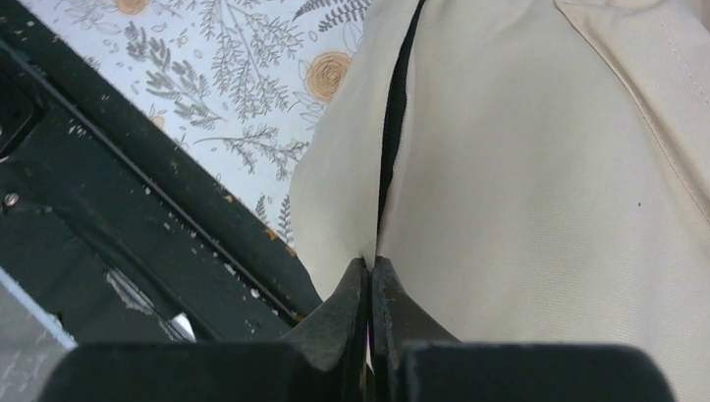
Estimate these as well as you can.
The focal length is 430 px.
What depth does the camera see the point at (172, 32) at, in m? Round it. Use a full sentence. The distance between the lens and the point at (172, 32) is 0.34 metres.
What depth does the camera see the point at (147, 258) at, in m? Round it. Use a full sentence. The distance between the lens and the point at (147, 258) is 0.32 metres.
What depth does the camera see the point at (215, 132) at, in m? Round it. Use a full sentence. The distance between the lens and the point at (215, 132) is 0.32 metres.
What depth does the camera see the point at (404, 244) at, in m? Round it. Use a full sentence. The distance between the lens and the point at (404, 244) is 0.20 metres.
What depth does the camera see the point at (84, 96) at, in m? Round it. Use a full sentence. The distance between the lens and the point at (84, 96) is 0.34 metres.
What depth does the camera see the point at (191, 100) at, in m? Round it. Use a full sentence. The distance between the lens and the point at (191, 100) is 0.33 metres.
